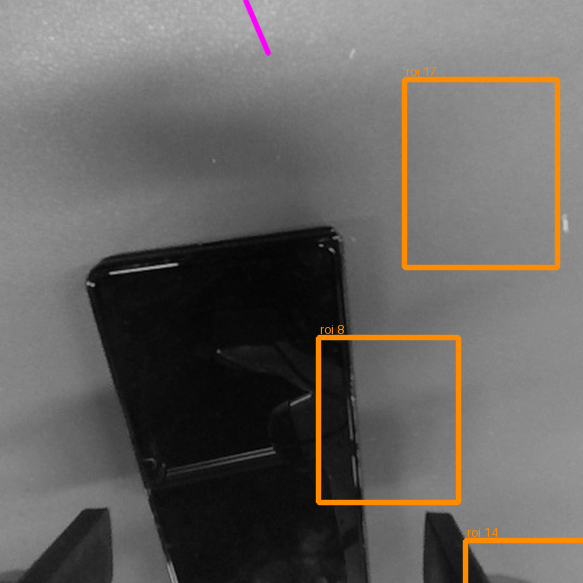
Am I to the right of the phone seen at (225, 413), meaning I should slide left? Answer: yes
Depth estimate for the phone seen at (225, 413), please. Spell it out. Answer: one hundred sixty-five millimetres
